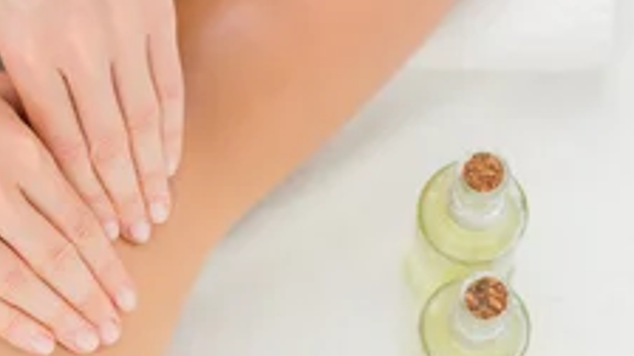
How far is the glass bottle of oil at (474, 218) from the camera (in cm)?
132.7
